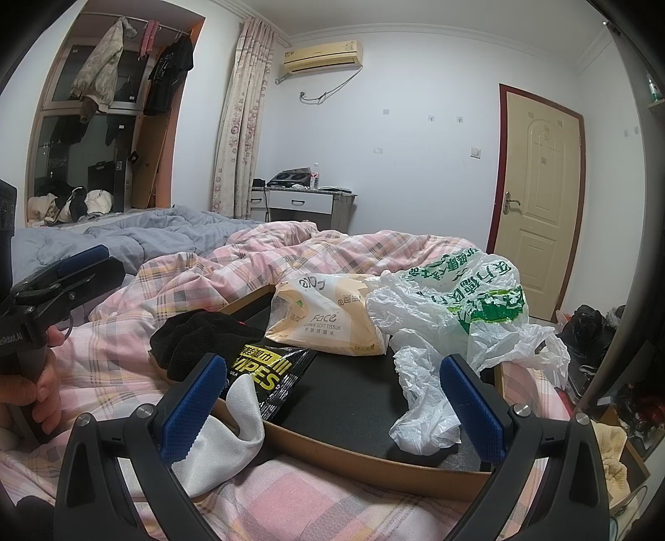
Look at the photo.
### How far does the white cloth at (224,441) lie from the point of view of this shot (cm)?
Roughly 12.4 cm from the viewpoint.

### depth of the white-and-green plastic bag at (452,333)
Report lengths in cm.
The white-and-green plastic bag at (452,333) sits about 17.6 cm away.

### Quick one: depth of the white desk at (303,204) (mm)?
Looks like 1979 mm.

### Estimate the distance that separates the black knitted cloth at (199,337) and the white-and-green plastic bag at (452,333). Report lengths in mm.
Looks like 206 mm.

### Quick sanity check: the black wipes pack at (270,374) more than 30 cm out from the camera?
No

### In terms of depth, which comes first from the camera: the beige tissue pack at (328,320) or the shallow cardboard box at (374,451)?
I'd say the shallow cardboard box.

